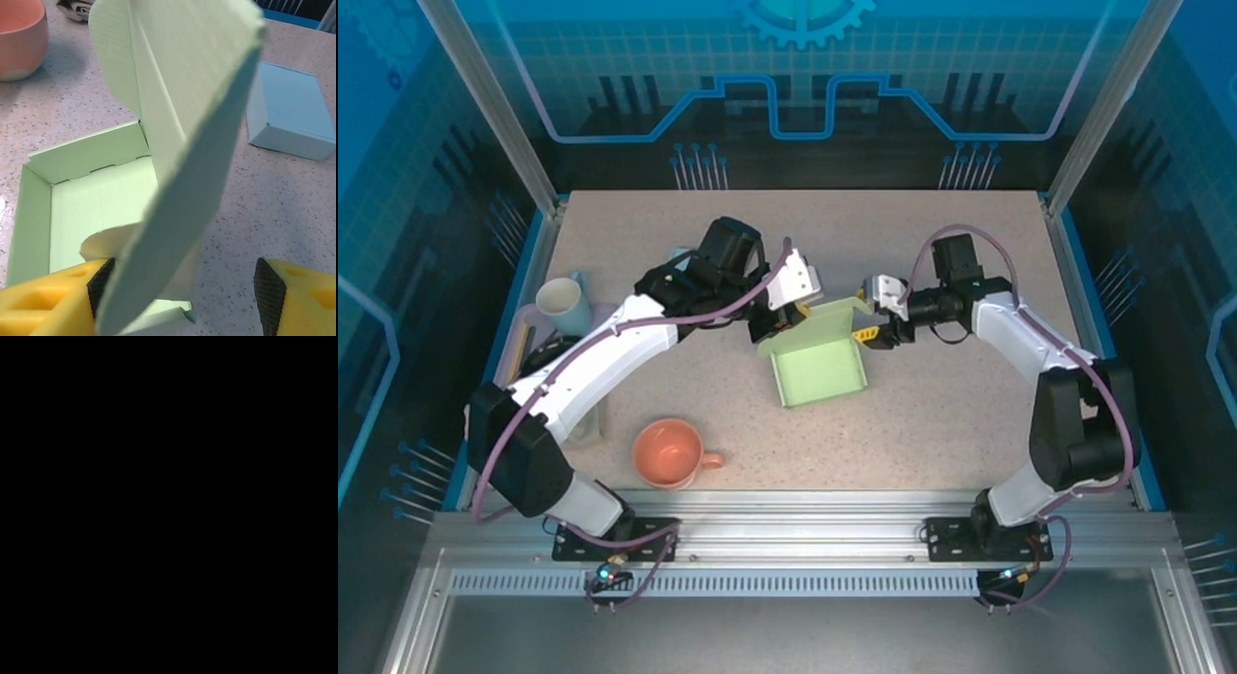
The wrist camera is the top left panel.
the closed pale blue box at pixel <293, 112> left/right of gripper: right
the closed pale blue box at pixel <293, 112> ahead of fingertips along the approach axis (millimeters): 298
